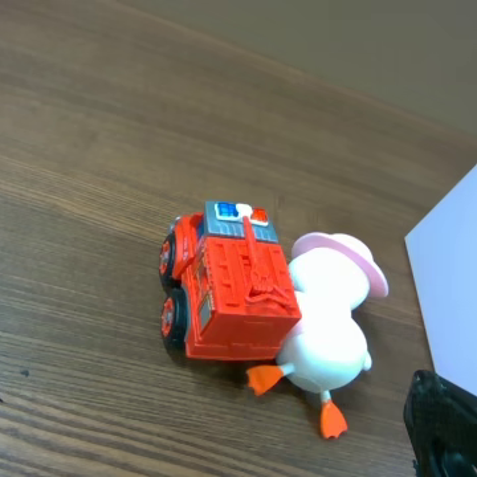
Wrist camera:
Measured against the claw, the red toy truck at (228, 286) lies right.
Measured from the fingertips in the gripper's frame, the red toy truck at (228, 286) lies 13 mm right, 38 mm down and 103 mm forward.
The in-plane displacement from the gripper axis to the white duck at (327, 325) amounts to 69 mm right and 74 mm down.
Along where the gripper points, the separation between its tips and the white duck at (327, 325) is 120 mm.
